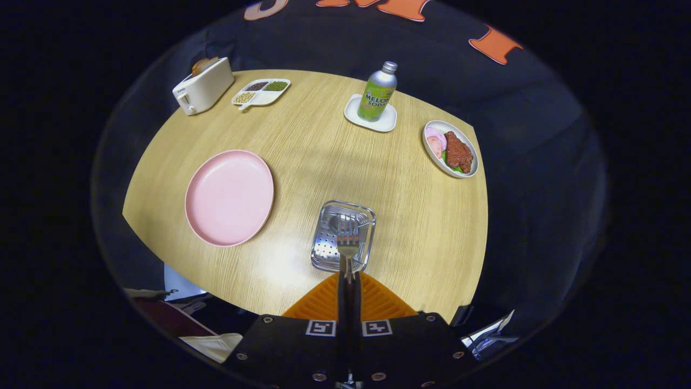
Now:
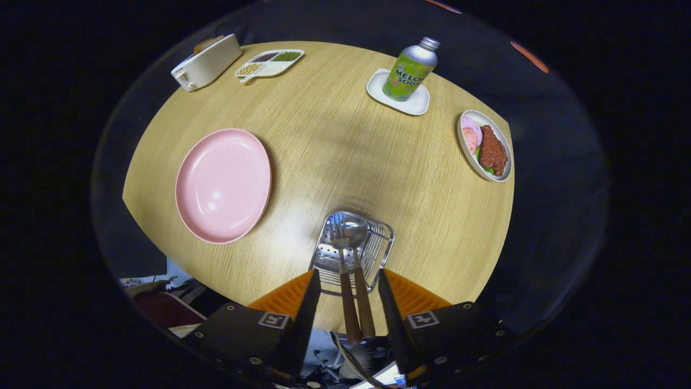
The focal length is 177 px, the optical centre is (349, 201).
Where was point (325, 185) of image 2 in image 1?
[317, 193]
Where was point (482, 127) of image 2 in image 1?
[446, 134]
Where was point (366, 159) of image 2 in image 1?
[348, 171]
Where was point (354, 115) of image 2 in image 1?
[336, 137]
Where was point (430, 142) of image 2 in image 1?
[400, 153]
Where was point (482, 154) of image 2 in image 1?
[448, 156]
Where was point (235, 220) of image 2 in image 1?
[242, 226]
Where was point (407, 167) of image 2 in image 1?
[383, 175]
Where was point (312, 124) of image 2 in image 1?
[302, 146]
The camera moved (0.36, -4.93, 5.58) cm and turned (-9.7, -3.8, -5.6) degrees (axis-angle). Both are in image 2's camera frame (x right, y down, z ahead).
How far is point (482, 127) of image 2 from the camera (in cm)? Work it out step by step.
Same point in image 1: (446, 134)
Lens distortion: too large to triangulate
Estimated depth ≈ 29.9 cm
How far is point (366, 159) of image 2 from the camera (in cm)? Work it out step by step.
Same point in image 1: (348, 171)
Lens distortion: too large to triangulate
Estimated depth ≈ 28.7 cm
